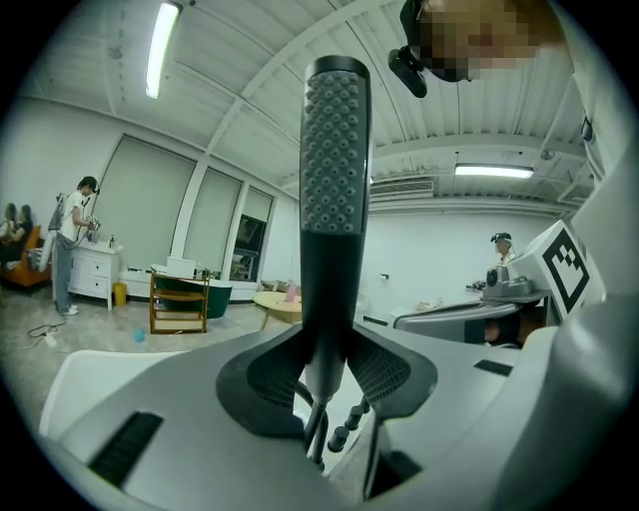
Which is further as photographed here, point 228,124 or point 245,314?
point 245,314

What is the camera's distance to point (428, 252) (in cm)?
256.1

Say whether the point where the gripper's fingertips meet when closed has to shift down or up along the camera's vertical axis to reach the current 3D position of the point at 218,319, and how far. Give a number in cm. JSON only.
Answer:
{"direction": "down", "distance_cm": 96.7}

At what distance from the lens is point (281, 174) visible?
9.751 ft

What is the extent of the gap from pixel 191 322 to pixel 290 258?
2.613 metres

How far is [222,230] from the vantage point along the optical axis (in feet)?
8.577

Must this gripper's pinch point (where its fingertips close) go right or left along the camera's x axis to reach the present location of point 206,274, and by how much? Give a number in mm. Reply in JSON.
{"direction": "left", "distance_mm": 1421}

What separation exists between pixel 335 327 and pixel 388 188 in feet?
9.621

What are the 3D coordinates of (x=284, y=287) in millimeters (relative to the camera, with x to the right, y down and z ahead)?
(-662, 641, 2628)

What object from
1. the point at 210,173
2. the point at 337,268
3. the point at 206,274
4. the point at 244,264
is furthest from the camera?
the point at 244,264

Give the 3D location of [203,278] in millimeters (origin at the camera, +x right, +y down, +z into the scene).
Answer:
(-1416, 320, 1530)

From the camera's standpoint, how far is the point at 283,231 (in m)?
3.585

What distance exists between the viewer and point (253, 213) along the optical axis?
3.116 metres

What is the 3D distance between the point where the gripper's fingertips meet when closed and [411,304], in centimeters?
320.5

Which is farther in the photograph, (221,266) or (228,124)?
(221,266)

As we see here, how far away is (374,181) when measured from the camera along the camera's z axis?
8.080 ft

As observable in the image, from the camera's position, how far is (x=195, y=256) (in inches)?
87.58

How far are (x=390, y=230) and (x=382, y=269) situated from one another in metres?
0.884

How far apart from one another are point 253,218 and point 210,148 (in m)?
1.633

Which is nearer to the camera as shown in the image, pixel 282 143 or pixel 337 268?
pixel 337 268

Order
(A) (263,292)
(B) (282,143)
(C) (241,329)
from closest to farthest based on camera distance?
(A) (263,292) < (C) (241,329) < (B) (282,143)

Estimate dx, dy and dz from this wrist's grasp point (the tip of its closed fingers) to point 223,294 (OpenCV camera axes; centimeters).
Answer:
(-146.6, 58.3, 186.5)

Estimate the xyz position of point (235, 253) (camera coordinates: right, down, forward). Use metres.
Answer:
(-1.777, 0.011, 2.877)

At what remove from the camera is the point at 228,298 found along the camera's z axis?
2.067 metres

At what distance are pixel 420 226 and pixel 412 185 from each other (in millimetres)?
923

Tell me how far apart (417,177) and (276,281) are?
3.236 meters

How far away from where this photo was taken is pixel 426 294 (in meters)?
2.466
